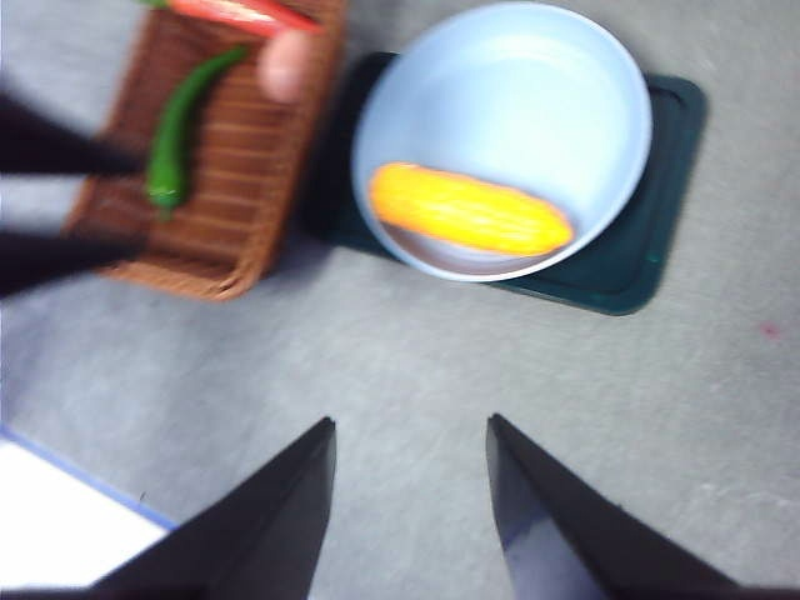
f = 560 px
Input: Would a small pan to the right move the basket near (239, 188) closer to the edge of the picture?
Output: yes
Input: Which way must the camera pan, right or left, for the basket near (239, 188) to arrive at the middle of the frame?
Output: left
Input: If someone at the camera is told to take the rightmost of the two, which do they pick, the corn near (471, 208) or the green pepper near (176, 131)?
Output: the corn
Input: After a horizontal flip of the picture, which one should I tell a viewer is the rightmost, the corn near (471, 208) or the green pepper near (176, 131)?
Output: the green pepper
